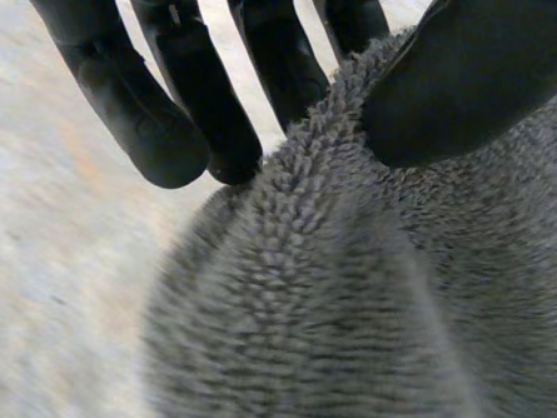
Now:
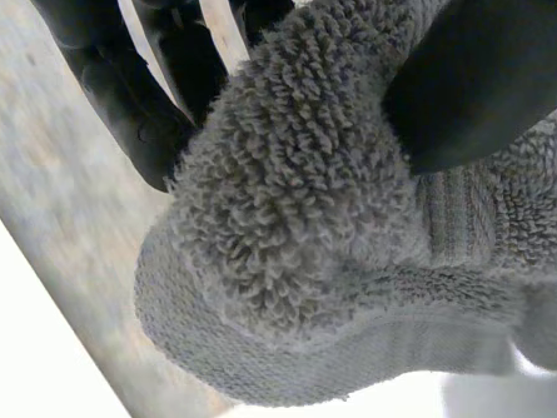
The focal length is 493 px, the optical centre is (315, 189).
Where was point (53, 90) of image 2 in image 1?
[76, 332]
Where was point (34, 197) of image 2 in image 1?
out of view
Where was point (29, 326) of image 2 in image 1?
out of view
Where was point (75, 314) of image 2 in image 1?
out of view
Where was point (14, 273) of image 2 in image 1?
out of view
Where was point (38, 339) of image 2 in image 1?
out of view
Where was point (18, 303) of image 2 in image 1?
out of view
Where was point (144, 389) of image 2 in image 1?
out of view
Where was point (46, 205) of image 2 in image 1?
out of view
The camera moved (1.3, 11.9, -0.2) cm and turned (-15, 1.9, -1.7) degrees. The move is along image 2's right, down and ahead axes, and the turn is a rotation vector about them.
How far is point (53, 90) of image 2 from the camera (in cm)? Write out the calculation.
In image 1: (76, 332)
Lens distortion: small
Corrected for the turn = (76, 332) rotated by (15, -1.9, 1.7) degrees = (63, 193)
Parallax in y = 193 - 90 = 103 px
Pixels from centre = 193 - 189 = 4 px
Depth = (focal length × move down - pixels from centre × move ahead) / parallax = (493 × 11.9 - 4 × (-0.2)) / 103 = (5866.7 - (-0.8)) / 103 = 5867.5 / 103 = 57.0 cm
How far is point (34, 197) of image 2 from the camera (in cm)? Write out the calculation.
In image 1: out of view, so can't triangulate
Estimated depth ≈ 56.5 cm
